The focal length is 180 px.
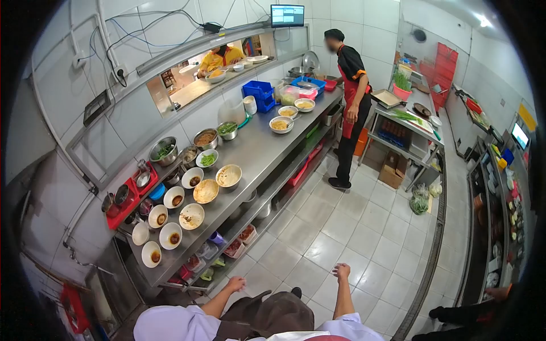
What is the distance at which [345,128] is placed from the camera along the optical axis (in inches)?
52.71

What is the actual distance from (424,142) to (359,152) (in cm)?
82.4

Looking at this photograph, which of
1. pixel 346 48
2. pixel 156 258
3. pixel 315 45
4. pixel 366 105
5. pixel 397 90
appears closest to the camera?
pixel 156 258

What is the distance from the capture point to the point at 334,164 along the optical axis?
1.891 metres

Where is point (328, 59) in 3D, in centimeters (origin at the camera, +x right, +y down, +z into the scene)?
(66.1, -136.1, 177.3)

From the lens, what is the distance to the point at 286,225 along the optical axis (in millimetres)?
1635

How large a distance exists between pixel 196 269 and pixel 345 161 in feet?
4.992

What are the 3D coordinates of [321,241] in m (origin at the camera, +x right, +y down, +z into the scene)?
(0.432, 0.666, 1.500)

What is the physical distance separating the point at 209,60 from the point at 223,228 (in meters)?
1.576

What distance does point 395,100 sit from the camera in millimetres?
1348

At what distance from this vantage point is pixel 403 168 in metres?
1.611

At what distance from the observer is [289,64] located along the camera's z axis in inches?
62.31

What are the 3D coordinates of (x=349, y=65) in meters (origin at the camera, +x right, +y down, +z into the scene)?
(0.554, -0.774, 1.034)

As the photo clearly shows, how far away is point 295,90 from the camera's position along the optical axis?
4.579 feet

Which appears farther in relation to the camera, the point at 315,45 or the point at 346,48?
the point at 315,45

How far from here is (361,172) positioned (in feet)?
6.257

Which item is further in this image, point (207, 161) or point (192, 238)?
point (207, 161)

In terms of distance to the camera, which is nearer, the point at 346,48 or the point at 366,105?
the point at 346,48

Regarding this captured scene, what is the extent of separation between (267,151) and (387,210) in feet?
4.706

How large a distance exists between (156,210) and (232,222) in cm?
51.9

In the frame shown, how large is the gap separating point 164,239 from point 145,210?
0.307 metres

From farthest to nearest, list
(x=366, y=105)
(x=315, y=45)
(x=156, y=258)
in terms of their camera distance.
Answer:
(x=315, y=45)
(x=366, y=105)
(x=156, y=258)

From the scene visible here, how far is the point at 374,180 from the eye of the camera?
1801 mm
